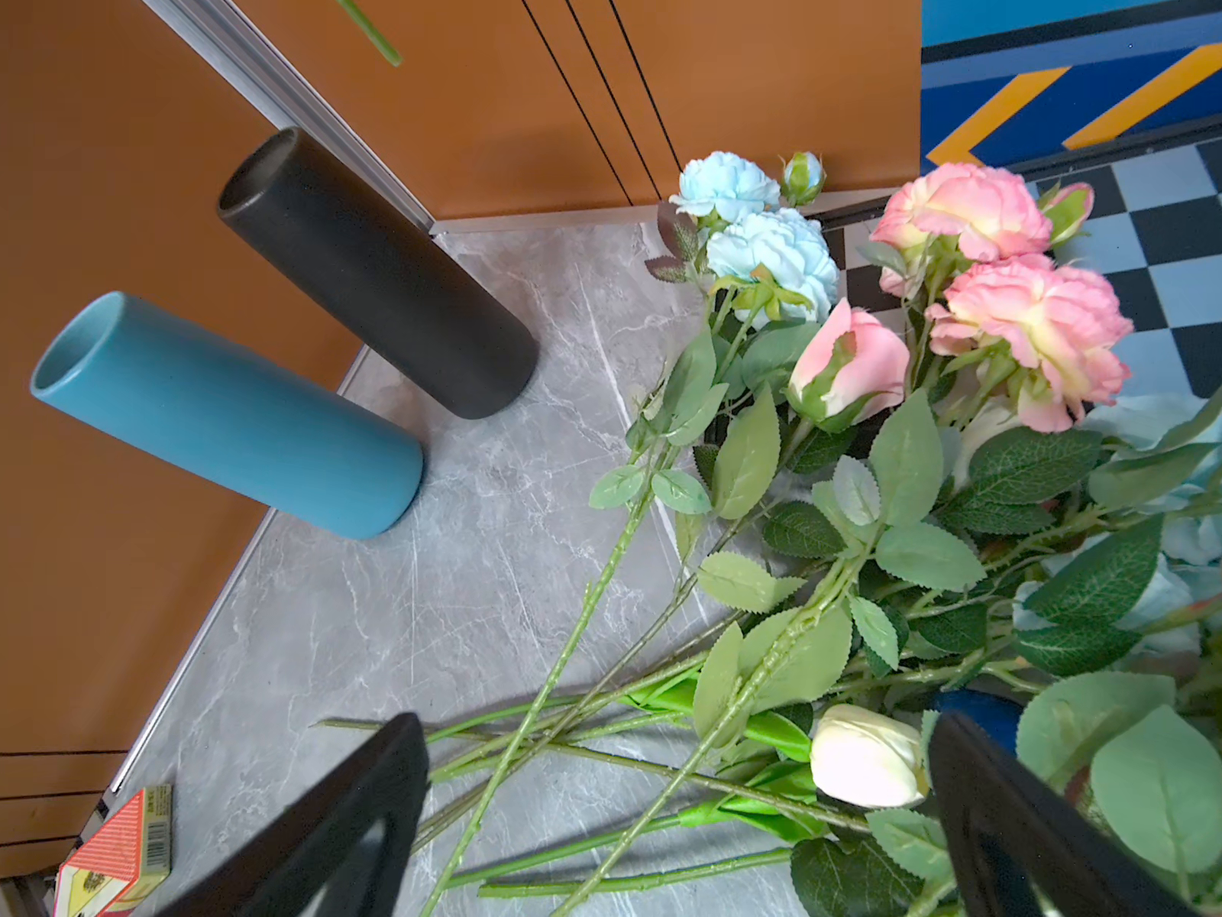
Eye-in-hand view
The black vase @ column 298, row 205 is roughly 81 mm across.
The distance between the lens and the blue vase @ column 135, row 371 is 290 mm.
